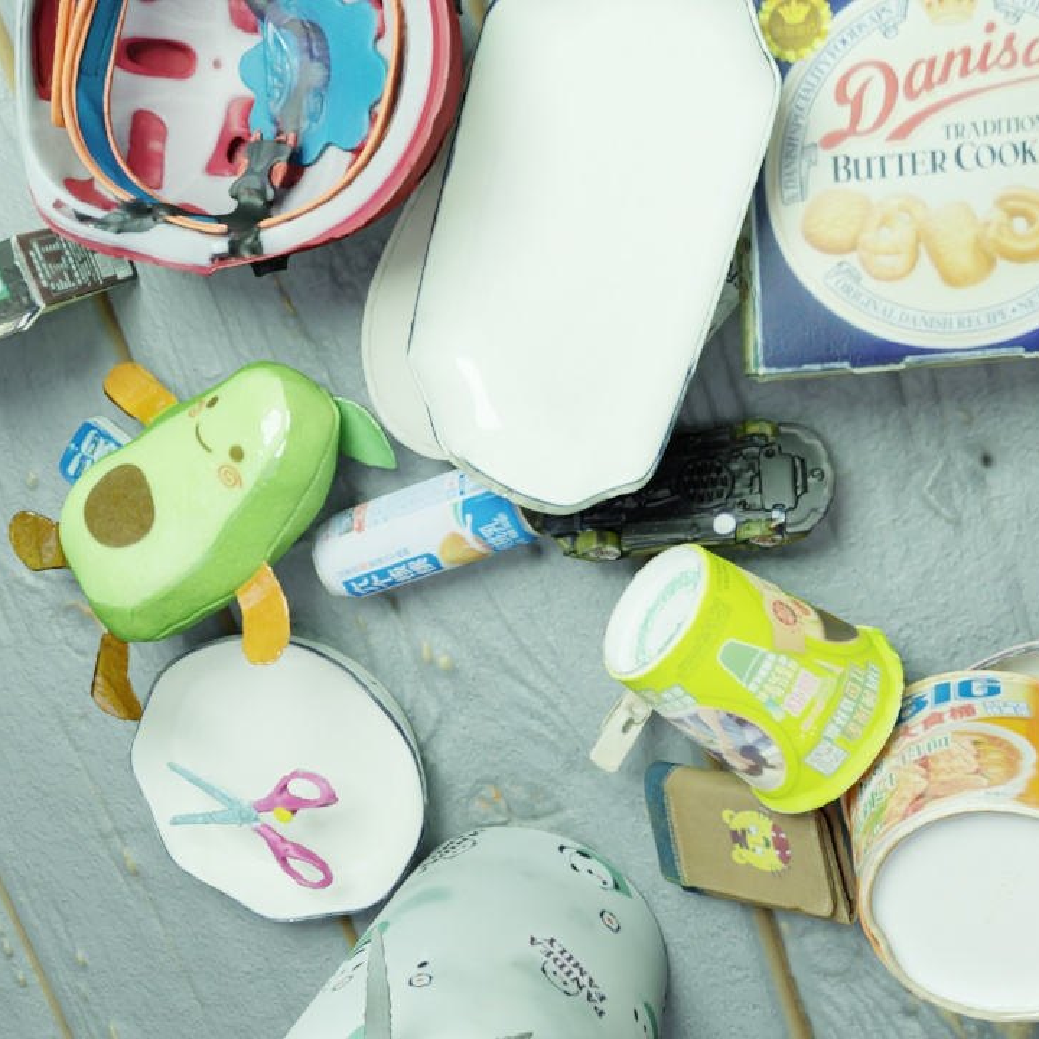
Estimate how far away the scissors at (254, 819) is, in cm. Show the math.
Opposite edges: (168, 765), (331, 883)
Actual span across the line of sight ≈ 12.9 cm
Apparent span = √((331 − 168)² + (883 − 765)²) = 201 px
Focal length ≈ 1320 px
Distance = focal length × actual span / apparent span = 1320 × 12.9 / 201 = 84.7 cm
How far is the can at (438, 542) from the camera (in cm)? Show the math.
Opposite edges: (315, 573), (518, 506)
Actual span across the line of sight ≈ 12.4 cm
Apparent span = √((518 − 315)² + (573 − 506)²) = 214 px
Distance = focal length × actual span / apparent span = 1320 × 12.4 / 214 = 76.5 cm
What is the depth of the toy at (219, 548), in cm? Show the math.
Opposite edges: (309, 377), (94, 699)
Actual span across the line of sight ≈ 22.6 cm
Apparent span = √((309 − 94)² + (699 − 377)²) = 387 px
Distance = focal length × actual span / apparent span = 1320 × 22.6 / 387 = 77.1 cm
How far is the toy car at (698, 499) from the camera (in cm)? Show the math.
Opposite edges: (525, 513), (833, 486)
Actual span across the line of sight ≈ 16.8 cm
Apparent span = √((833 − 525)² + (513 − 486)²) = 309 px
Distance = focal length × actual span / apparent span = 1320 × 16.8 / 309 = 71.8 cm
